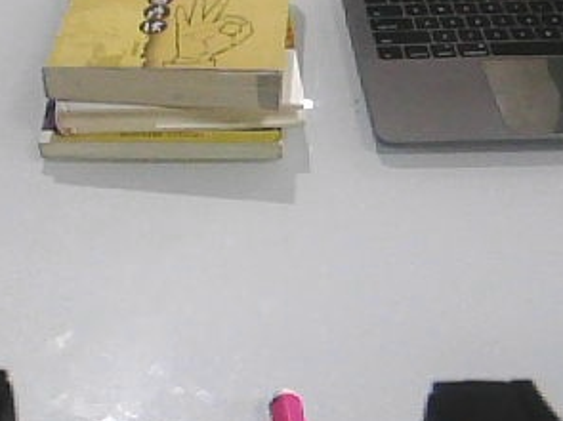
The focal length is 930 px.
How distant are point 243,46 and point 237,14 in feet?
0.121

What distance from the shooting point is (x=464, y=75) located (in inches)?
25.84

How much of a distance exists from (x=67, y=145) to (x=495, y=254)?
26.6 centimetres

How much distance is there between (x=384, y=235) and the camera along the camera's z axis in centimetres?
55.2

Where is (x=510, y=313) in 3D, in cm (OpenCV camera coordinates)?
(12.3, 5.6, 51.3)

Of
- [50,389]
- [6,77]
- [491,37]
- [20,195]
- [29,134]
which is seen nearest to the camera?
[50,389]

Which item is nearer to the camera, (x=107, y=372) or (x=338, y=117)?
(x=107, y=372)

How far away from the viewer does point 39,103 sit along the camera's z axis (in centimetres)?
62.8

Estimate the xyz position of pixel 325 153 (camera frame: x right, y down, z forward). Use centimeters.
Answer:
(2.8, -3.7, 60.5)

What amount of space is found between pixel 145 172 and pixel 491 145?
0.731 feet

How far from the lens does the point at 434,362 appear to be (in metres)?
0.486

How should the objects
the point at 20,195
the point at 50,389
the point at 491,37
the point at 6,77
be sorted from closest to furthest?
the point at 50,389
the point at 20,195
the point at 6,77
the point at 491,37

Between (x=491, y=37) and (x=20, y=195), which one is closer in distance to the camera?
(x=20, y=195)

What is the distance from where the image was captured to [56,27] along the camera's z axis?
695 mm

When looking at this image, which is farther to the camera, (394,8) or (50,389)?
(394,8)

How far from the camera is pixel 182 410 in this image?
45.6 centimetres

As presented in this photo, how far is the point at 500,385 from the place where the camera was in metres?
0.109

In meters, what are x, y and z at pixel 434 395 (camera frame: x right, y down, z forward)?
(0.017, 0.021, 0.108)

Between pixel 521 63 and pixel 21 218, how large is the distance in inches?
14.19

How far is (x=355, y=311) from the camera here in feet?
1.666

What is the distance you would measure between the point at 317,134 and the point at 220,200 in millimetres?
91

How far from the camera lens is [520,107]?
0.632 metres

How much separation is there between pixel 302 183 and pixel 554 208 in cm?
15.1
